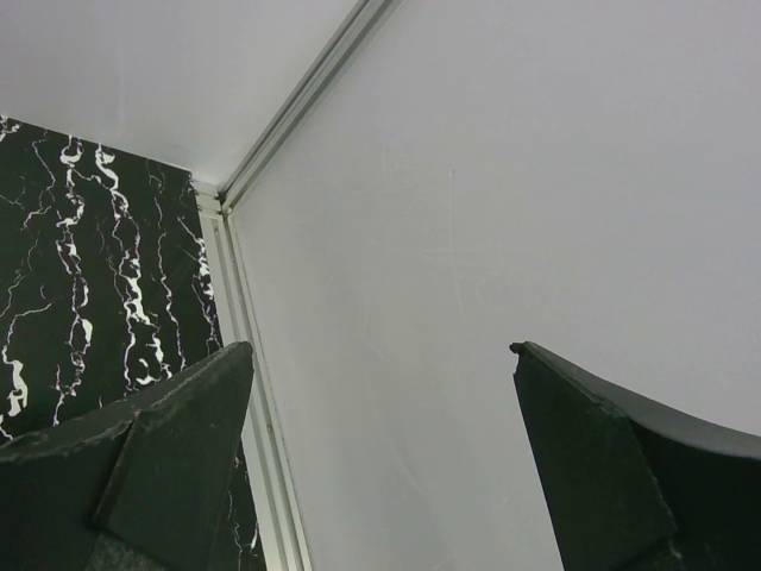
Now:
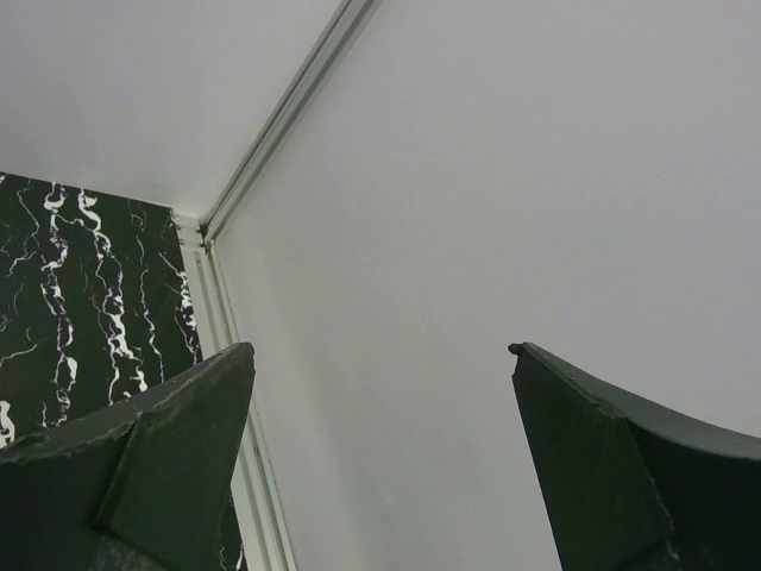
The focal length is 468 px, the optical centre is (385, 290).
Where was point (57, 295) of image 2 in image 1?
[73, 254]
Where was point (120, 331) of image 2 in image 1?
[137, 295]
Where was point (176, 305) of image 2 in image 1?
[194, 272]
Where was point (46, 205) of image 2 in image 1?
[63, 158]
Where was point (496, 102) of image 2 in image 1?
[558, 73]
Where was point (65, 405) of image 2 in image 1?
[80, 368]
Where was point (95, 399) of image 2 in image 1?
[111, 364]
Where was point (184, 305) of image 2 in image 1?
[202, 272]
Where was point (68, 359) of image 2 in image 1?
[83, 321]
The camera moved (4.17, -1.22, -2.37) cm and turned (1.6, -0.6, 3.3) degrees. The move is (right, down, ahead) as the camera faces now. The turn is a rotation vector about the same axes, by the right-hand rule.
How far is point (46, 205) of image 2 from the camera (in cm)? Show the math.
In image 1: (63, 158)
Lens distortion: small
Without the rotation = (63, 158) rotated by (-1.6, 0.6, -3.3) degrees = (66, 191)
Disparity in x = 66 - 46 = 20 px
Pixels from centre = 66 - 385 = -319 px
Depth = (focal length * move right - pixels from centre * move ahead) / disparity = (468 * 4.17 - (-319) * (-2.37)) / 20 = (1951.56 - 756.03) / 20 = 1195.53 / 20 = 59.8 cm
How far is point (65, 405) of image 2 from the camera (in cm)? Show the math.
In image 1: (80, 368)
Lens distortion: small
Without the rotation = (80, 368) rotated by (-1.6, 0.6, -3.3) degrees = (91, 398)
Disparity in x = 91 - 65 = 26 px
Pixels from centre = 91 - 385 = -294 px
Depth = (focal length * move right - pixels from centre * move ahead) / disparity = (468 * 4.17 - (-294) * (-2.37)) / 26 = (1951.56 - 696.78) / 26 = 1254.78 / 26 = 48.3 cm
